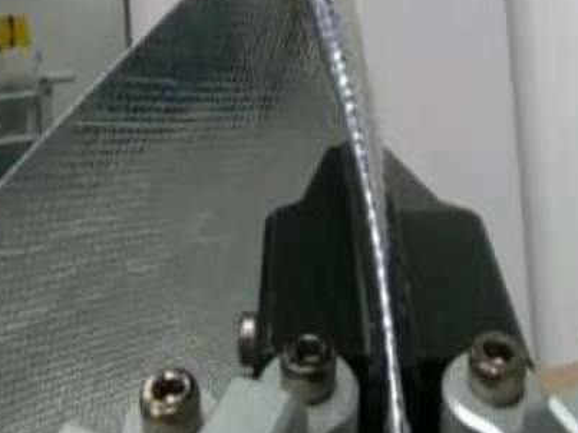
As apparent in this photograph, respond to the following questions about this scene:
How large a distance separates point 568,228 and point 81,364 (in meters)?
1.43

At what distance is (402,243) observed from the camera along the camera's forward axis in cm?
11.2

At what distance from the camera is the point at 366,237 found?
0.11 meters

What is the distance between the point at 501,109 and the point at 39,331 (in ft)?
4.89

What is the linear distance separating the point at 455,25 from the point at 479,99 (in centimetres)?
13.5

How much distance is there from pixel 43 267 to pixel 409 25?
1383 millimetres

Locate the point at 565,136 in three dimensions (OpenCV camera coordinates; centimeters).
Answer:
(57.5, -12.4, 143.4)

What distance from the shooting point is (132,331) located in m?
0.18

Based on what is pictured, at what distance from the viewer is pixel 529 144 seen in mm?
1564

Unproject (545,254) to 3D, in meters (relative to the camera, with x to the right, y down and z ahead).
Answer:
(0.567, 0.063, 1.536)

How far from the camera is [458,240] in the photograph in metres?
0.11

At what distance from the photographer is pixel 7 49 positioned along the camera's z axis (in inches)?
155.02

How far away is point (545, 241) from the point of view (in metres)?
1.53

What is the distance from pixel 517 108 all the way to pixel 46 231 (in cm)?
153.8

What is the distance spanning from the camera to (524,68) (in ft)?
5.11

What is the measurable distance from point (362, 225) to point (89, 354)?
0.09 metres

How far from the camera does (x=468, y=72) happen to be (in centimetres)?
152.5

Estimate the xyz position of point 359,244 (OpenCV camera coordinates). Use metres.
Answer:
(0.011, 0.003, 0.111)
